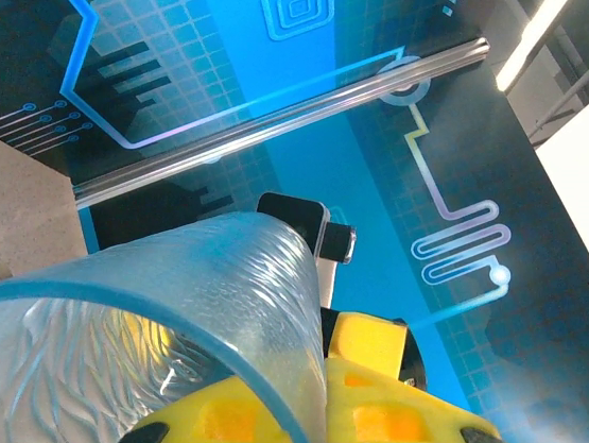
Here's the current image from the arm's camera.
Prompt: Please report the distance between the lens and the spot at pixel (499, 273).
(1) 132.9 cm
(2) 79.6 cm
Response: 2

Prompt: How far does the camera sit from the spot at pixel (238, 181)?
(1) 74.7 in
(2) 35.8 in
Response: 2

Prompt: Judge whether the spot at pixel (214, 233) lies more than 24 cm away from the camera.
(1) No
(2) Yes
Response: 1

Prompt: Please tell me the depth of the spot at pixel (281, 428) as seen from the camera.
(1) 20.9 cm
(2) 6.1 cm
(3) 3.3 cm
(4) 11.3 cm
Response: 2

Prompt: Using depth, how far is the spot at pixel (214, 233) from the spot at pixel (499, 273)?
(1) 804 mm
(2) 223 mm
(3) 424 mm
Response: 1

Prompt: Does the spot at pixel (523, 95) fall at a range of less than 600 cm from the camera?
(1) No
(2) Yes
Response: 2

